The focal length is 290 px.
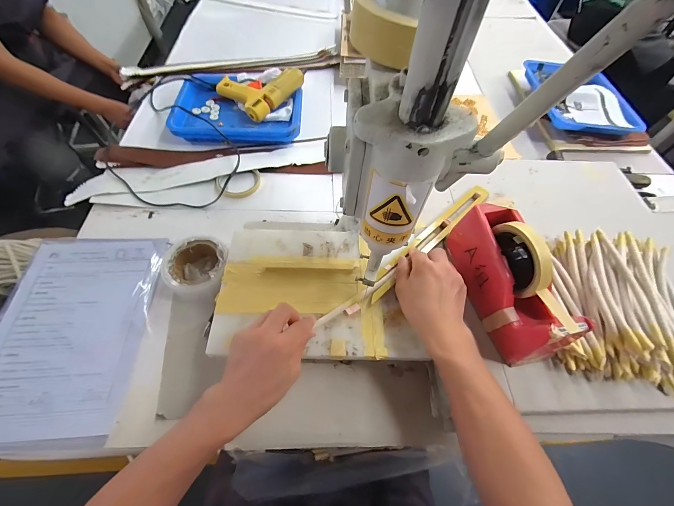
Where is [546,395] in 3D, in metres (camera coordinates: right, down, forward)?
(0.262, 0.179, 0.373)

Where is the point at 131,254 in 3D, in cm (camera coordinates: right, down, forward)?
(-35.4, 0.3, 50.4)

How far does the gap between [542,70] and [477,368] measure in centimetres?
83.8

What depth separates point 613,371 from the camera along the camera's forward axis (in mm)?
377

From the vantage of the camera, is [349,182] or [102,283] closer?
[349,182]

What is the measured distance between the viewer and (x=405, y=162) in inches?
8.41

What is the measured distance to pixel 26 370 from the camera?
39.9 cm

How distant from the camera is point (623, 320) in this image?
36.3cm

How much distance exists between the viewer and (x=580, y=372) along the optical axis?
38.6cm

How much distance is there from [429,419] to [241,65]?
91.3 centimetres

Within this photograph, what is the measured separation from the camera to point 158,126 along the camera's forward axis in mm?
680

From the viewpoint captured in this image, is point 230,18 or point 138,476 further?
point 230,18

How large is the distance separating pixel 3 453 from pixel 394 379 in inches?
19.56

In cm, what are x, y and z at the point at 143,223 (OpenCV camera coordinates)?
(-35.7, -5.4, 54.0)

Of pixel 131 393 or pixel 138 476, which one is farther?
pixel 131 393

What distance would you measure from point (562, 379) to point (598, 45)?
0.383 meters

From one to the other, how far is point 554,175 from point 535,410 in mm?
432

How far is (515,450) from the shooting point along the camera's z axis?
0.966ft

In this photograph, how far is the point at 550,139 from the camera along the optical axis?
70.2 cm

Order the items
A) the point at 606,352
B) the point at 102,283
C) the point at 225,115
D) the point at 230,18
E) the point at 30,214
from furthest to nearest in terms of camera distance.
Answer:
the point at 30,214 > the point at 230,18 > the point at 225,115 > the point at 102,283 > the point at 606,352

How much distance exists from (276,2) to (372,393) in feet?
4.121

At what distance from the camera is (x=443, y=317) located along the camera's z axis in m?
0.351

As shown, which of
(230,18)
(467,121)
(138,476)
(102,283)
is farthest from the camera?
(230,18)
